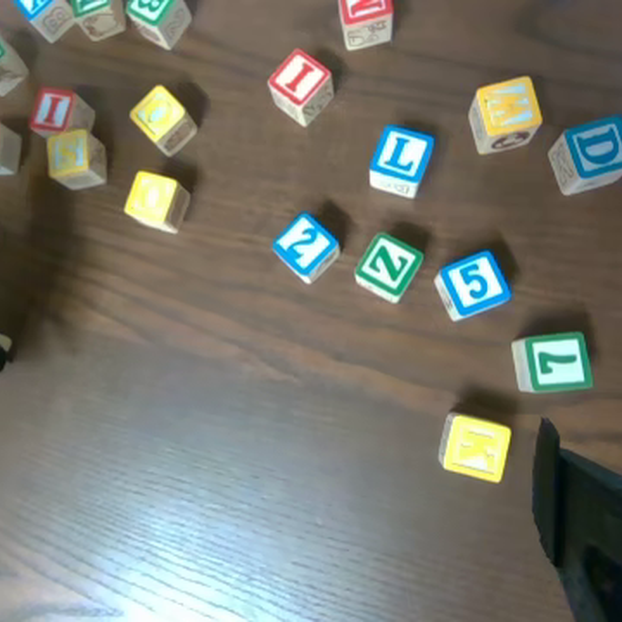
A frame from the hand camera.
After swapping the yellow cube located at (474, 437) with the blue-lettered cube located at (593, 156), is the blue-lettered cube located at (593, 156) on the right or left side of the yellow cube located at (474, 437), as seen by the camera?
Answer:
left
Looking at this photo directly, which side of the picture is the yellow cube located at (474, 437) on, left or right?
Answer:
right
